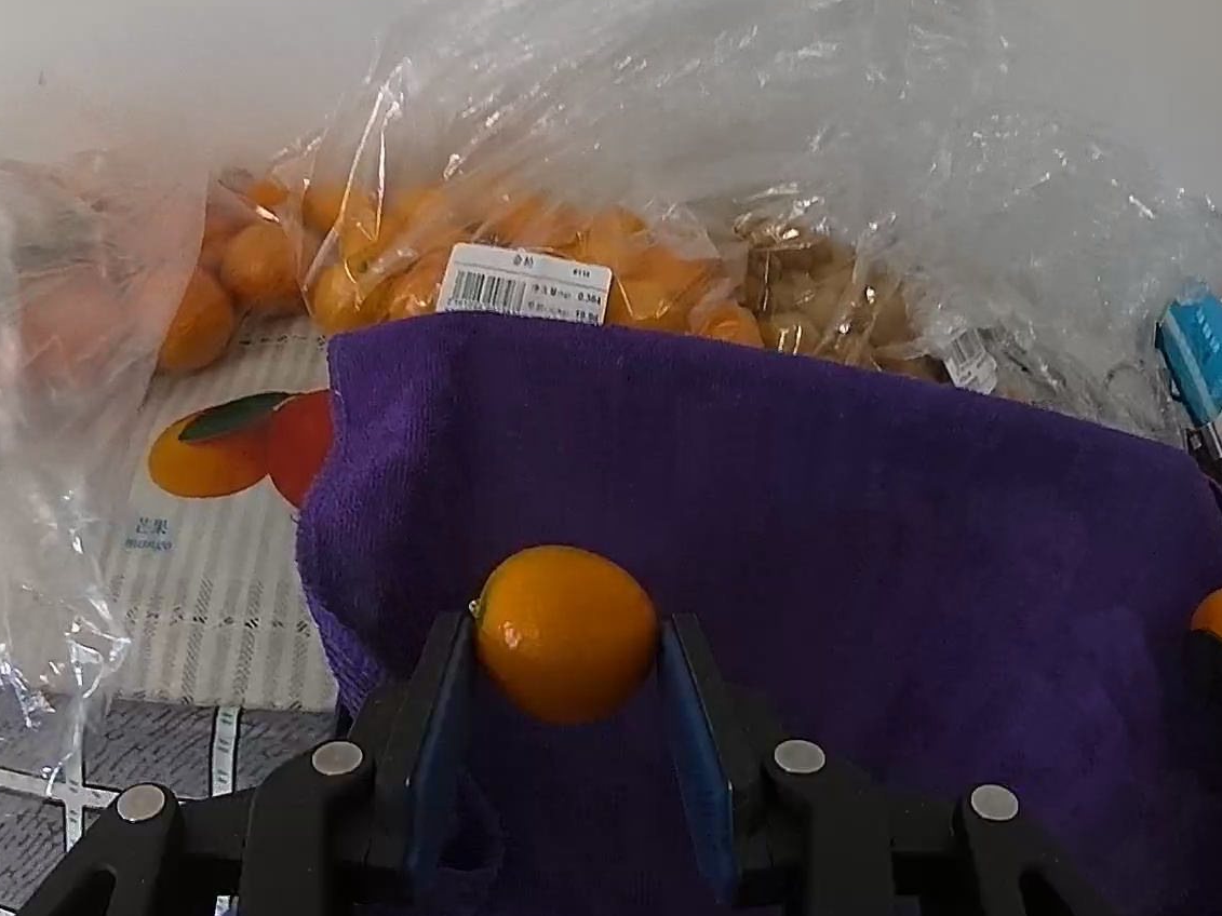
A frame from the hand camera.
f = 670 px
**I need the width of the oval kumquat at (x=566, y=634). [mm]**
31 mm

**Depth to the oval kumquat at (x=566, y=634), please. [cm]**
10.3 cm

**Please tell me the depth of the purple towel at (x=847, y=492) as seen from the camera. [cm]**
20.4 cm

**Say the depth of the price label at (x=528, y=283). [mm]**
211 mm

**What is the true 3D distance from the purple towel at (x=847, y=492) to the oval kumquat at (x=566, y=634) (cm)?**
13.7 cm

